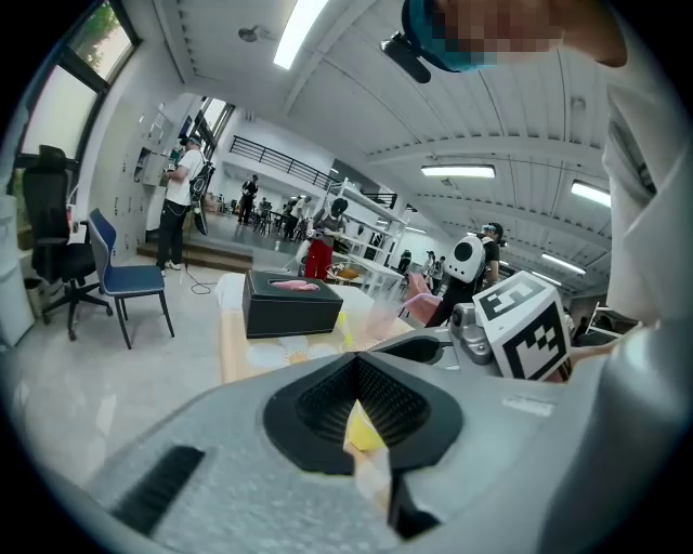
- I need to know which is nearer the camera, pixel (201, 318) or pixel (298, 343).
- Pixel (298, 343)
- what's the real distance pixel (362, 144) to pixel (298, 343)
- 3.57 m
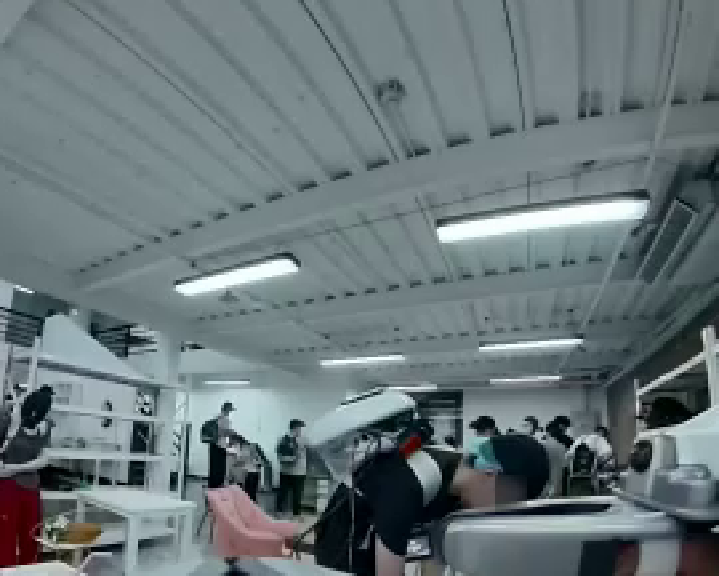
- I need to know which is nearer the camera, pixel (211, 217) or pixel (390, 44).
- Pixel (390, 44)
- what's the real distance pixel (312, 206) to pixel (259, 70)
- 0.98 m
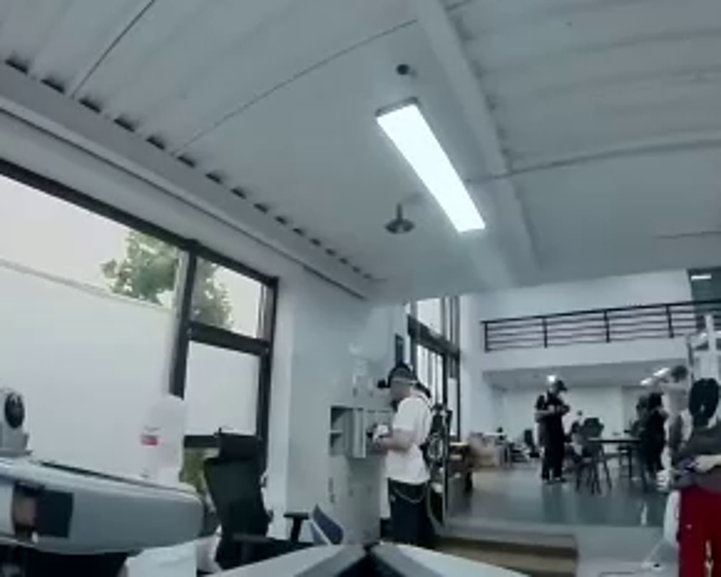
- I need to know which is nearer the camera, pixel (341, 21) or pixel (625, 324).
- Pixel (341, 21)
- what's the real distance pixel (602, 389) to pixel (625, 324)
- 1.03 m
